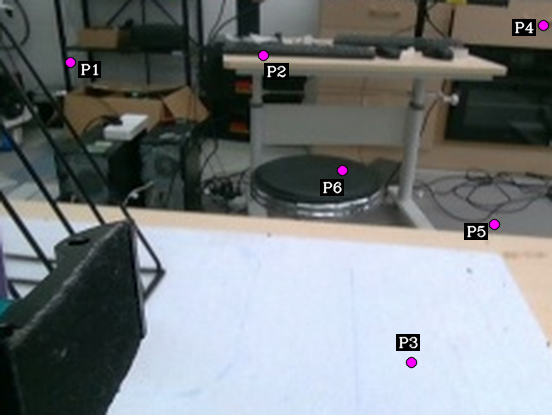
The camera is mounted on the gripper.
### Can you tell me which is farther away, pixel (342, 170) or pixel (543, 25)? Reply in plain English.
The more distant is pixel (543, 25).

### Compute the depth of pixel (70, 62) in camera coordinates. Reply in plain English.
Approximately 3.31 meters.

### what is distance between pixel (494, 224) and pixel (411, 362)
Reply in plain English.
I get 2.02 meters.

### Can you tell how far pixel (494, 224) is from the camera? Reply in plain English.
It's roughly 2.15 meters from the lens.

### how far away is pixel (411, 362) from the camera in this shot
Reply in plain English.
I'd estimate 0.31 meters.

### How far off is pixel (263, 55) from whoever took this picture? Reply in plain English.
Roughly 1.57 meters from the viewpoint.

